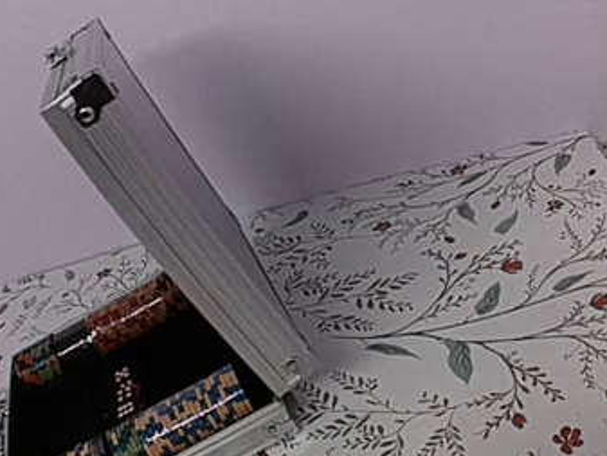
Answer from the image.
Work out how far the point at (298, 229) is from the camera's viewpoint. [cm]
The depth is 54.7 centimeters.
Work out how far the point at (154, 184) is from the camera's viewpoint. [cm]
The depth is 26.1 centimeters.
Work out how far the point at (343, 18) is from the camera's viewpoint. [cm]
The depth is 48.3 centimeters.
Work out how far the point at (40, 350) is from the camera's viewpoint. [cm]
The depth is 46.3 centimeters.
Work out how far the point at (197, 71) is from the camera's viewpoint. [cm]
The depth is 52.2 centimeters.
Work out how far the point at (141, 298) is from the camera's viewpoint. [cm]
The depth is 47.2 centimeters.
